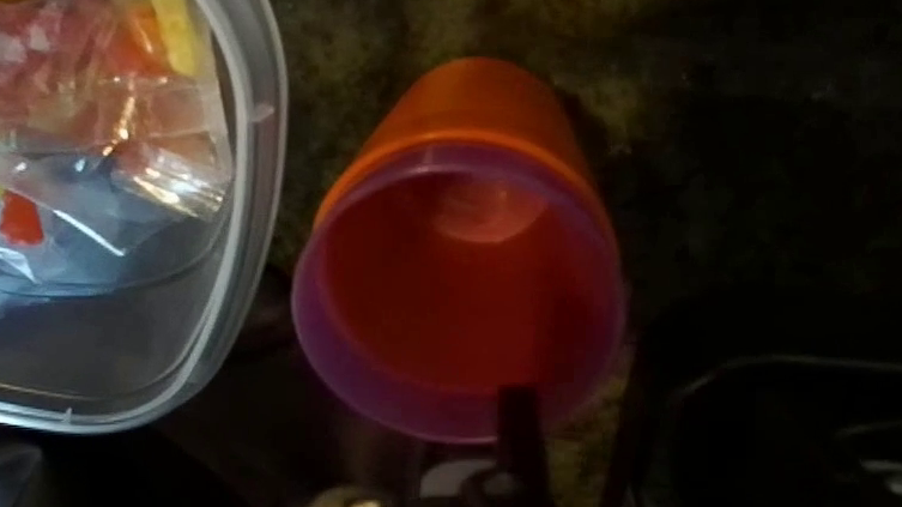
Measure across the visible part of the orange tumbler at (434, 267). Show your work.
Physical span: about 7.9 cm
Edges: (295, 324), (602, 201)
Span in the image = sqrt((602 - 295)^2 + (324 - 201)^2) = 331 px
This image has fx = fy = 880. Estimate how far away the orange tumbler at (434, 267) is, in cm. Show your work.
Depth = focal length * physical span / span in the image = 880 * 7.9 / 331 = 21.0 cm
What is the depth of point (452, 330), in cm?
25.3
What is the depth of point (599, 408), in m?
0.352
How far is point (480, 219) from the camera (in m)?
0.271
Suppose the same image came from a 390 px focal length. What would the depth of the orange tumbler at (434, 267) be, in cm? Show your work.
Depth = focal length * physical span / span in the image = 390 * 7.9 / 331 = 9.3 cm
